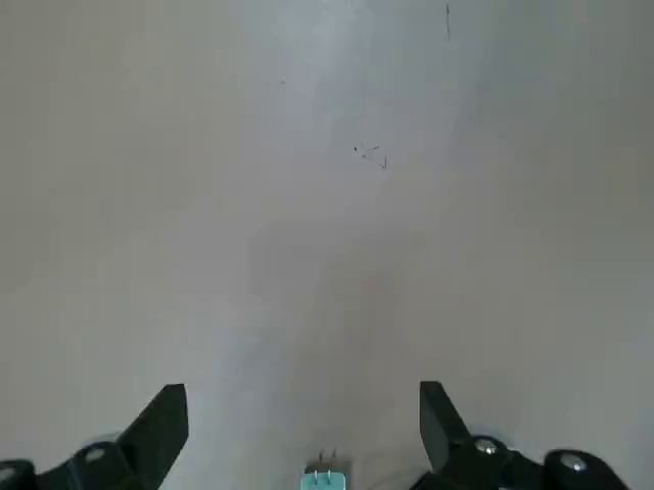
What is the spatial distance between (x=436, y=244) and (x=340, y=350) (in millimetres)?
132

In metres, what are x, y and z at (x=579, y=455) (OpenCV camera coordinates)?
(0.059, 0.049, 0.093)

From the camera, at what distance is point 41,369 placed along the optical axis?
1.202ft

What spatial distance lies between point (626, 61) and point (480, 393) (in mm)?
318

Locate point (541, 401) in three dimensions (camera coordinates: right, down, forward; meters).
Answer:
(0.207, 0.151, 0.382)

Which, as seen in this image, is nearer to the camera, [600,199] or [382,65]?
[382,65]

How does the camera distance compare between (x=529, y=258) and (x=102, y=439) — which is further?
(x=102, y=439)

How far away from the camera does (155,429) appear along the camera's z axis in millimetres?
115

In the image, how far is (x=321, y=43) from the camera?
12.69 inches

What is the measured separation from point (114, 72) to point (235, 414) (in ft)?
1.057

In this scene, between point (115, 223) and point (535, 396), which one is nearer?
point (115, 223)

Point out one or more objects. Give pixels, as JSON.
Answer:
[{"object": "charger", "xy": [324, 478]}]

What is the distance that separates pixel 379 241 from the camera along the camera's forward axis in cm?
35.2

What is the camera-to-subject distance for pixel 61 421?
0.376 m

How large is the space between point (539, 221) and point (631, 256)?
0.095 metres

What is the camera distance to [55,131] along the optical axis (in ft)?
1.085

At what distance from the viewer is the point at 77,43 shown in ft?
1.047

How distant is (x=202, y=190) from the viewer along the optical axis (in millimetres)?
341
